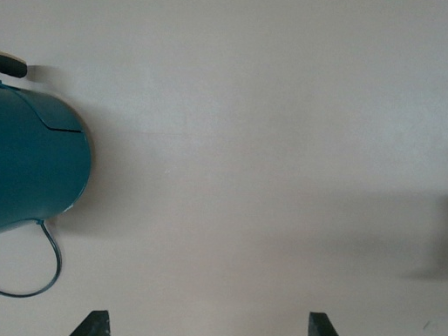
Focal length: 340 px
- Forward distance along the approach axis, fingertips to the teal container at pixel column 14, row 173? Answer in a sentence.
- The teal container at pixel column 14, row 173 lies ahead of the gripper tips, along the gripper axis, by 265 mm.
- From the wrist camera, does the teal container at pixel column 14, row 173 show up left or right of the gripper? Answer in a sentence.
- In this image, the teal container at pixel column 14, row 173 sits on the gripper's left.
